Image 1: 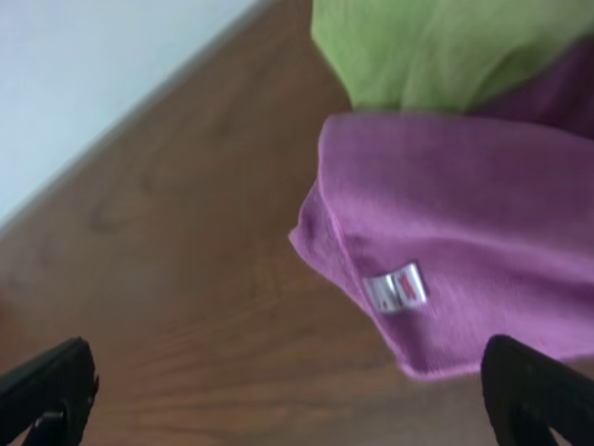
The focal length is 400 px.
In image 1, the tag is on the right.
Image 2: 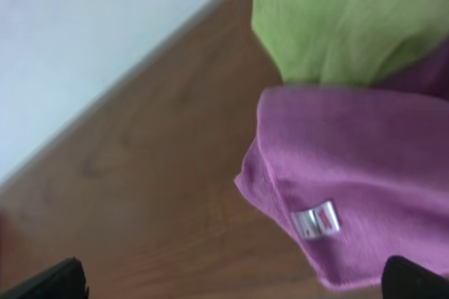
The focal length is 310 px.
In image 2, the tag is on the right.
